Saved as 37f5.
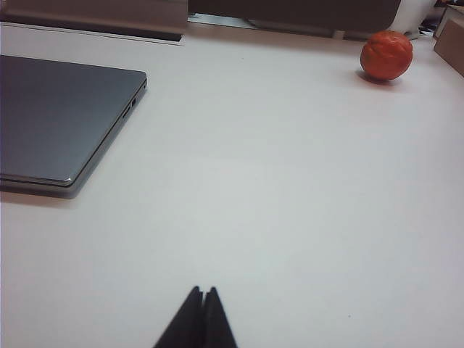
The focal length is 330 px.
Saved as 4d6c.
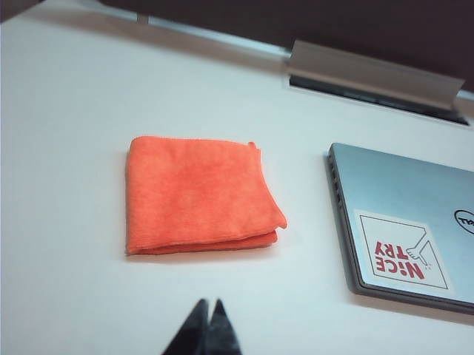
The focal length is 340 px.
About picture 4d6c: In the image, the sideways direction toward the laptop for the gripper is right.
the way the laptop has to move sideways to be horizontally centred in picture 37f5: right.
